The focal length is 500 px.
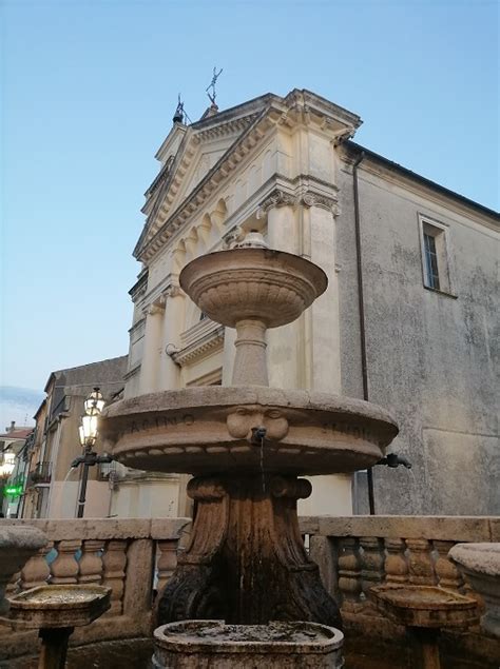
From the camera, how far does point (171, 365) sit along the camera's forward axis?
15469mm

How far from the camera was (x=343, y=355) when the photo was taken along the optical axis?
10.2 meters

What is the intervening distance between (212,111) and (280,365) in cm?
1494

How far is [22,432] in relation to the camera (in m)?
69.7

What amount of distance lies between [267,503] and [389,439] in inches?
36.6

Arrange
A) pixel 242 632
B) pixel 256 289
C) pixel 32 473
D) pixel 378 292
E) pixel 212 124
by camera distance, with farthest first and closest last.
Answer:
pixel 32 473 → pixel 212 124 → pixel 378 292 → pixel 256 289 → pixel 242 632

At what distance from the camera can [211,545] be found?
3.27 metres

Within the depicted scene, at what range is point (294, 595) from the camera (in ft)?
10.1

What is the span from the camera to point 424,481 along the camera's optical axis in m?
10.5

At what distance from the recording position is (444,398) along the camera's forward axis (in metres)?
11.8

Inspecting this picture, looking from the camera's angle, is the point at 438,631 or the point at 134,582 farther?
the point at 134,582

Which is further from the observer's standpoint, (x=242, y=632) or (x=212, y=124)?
(x=212, y=124)

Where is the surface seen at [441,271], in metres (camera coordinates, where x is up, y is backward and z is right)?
(1.71, -13.52, 5.17)

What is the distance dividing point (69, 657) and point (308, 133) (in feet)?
34.7

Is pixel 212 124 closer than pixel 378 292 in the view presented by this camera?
No

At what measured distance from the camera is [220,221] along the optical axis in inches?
575

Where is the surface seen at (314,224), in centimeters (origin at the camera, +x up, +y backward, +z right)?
(231, -1052, 136)

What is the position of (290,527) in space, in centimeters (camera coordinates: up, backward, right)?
(-133, -344, 28)

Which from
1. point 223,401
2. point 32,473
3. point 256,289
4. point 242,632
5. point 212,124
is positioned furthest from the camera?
point 32,473

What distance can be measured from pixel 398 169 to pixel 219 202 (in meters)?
4.92

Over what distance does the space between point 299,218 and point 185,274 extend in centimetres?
673

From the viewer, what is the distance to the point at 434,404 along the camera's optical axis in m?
11.5

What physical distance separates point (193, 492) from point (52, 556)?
4250 mm
